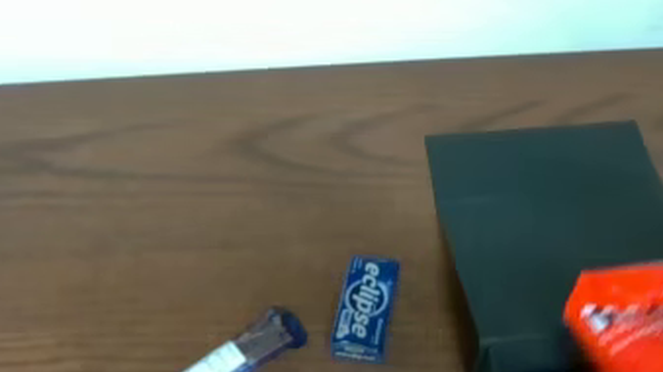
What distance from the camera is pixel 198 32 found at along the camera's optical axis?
2.106ft

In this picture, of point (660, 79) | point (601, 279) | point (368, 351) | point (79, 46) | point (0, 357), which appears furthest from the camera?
point (79, 46)

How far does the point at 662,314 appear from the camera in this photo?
0.930 ft

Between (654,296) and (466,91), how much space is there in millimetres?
355

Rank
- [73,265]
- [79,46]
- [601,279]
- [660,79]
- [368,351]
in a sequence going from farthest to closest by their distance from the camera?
[79,46]
[660,79]
[73,265]
[368,351]
[601,279]

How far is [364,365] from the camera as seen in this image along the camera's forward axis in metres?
0.451

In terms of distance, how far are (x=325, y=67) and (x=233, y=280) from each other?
0.250 m

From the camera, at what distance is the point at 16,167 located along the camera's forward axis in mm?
593

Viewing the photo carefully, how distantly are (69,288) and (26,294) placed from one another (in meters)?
0.033

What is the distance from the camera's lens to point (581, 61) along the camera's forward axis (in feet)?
2.075

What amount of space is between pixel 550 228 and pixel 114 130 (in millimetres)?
399

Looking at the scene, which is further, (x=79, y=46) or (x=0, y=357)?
(x=79, y=46)

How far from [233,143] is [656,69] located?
420 mm

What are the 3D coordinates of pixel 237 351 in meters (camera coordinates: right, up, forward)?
(-0.064, -0.114, 0.438)

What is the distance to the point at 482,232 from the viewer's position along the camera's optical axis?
1.583 feet

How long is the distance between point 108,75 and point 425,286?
0.394m

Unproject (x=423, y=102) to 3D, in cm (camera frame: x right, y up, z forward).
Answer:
(8.9, 7.8, 60.9)

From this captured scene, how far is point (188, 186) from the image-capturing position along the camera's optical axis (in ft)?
1.854

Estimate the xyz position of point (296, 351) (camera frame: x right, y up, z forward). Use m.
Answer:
(-0.025, -0.122, 0.462)

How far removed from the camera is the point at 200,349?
47.0 centimetres

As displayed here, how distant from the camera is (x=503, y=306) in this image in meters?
0.397

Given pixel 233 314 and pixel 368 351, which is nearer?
pixel 368 351

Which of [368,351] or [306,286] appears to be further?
[306,286]
